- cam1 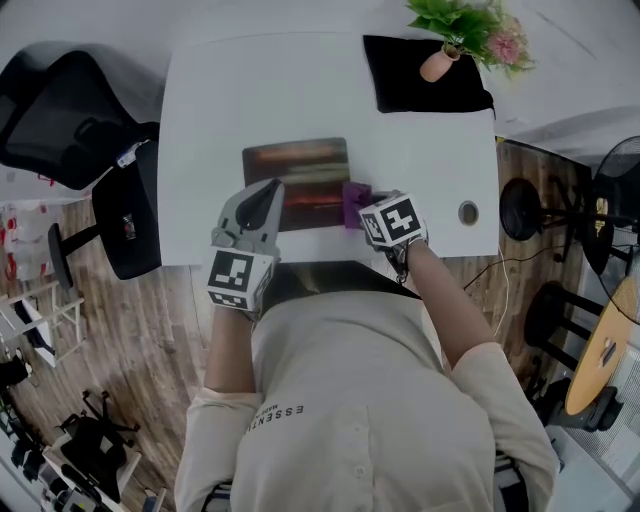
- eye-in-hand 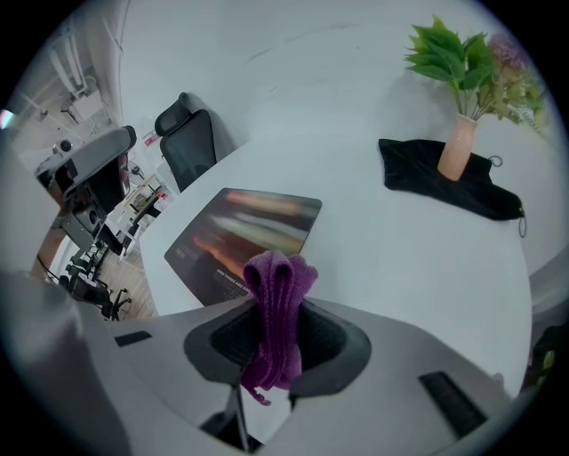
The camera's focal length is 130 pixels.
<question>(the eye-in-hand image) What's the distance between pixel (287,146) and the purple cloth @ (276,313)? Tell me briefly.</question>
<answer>Straight line: 42.8cm.</answer>
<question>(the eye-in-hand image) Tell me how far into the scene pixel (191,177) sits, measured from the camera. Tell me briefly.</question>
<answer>Around 75.2cm.</answer>
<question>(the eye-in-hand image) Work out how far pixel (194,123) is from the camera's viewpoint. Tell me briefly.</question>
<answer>Close to 52.7cm.</answer>
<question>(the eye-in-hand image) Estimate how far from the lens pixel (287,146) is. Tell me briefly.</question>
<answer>I'd say 37.7cm.</answer>
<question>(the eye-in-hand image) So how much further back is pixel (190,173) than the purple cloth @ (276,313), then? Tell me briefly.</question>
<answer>By about 64.9cm.</answer>
